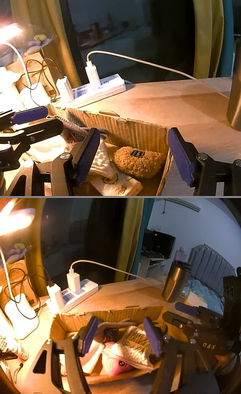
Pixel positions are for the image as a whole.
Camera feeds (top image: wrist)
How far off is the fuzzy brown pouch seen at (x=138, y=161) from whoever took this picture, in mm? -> 149 millimeters.
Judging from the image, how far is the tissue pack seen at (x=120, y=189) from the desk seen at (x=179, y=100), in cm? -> 23.7 centimeters.
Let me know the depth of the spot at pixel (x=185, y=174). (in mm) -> 66 millimeters.
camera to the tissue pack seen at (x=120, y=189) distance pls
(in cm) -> 13.7 centimeters.
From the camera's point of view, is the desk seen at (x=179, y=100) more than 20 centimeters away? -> Yes.
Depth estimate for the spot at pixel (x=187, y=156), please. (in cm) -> 7.2 centimeters.
